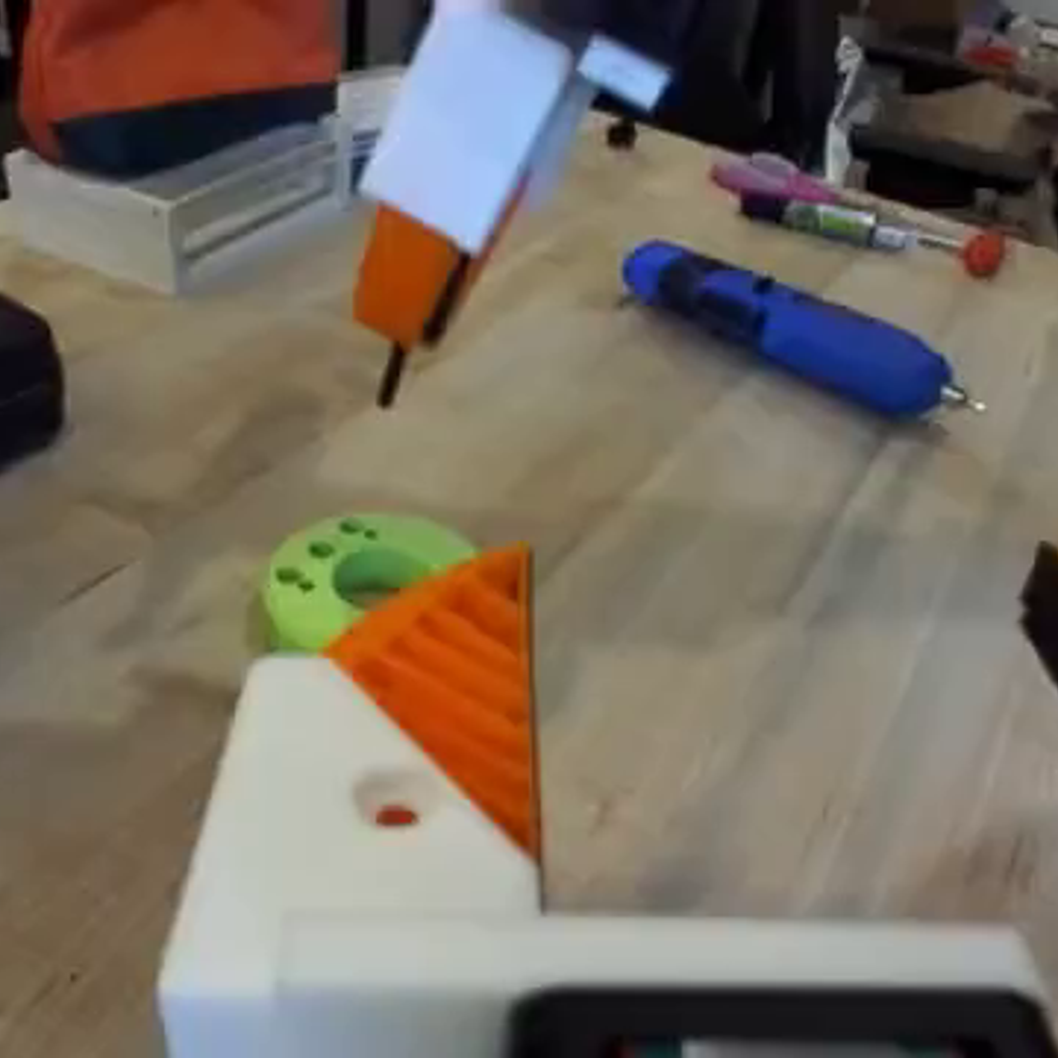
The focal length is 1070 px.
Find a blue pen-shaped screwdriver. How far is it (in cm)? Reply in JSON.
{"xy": [830, 342], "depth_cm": 58.8}
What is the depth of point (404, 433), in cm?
52.0
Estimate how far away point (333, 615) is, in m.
0.384
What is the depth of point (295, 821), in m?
0.138
